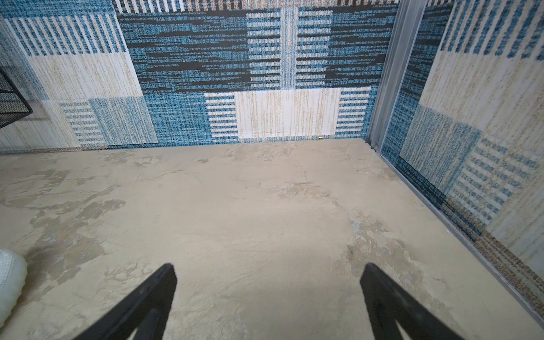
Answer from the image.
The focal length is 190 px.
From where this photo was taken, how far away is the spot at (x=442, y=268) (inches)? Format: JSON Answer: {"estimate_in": 8.5}
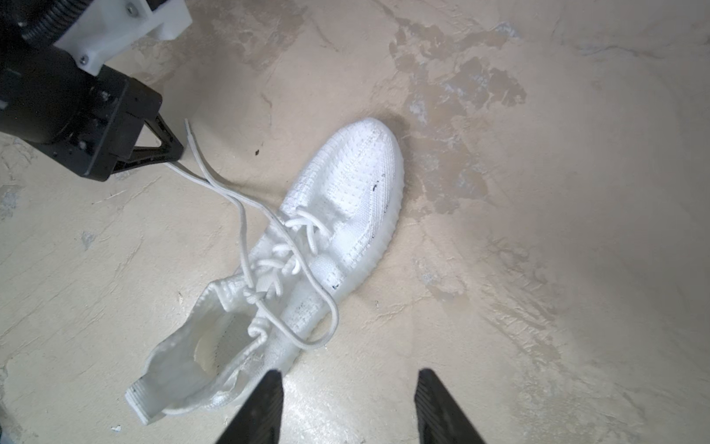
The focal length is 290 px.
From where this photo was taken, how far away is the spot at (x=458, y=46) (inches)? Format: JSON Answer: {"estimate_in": 10.6}
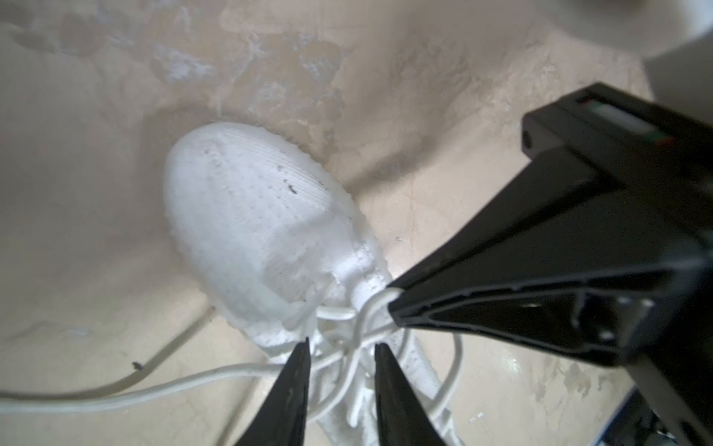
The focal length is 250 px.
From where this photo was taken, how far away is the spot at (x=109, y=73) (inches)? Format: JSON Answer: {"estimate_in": 4.9}
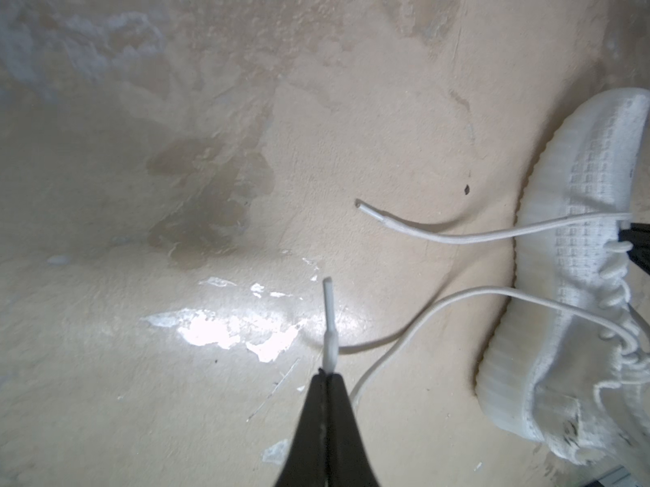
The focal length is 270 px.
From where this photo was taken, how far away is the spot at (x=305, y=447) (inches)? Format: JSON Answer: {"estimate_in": 2.6}
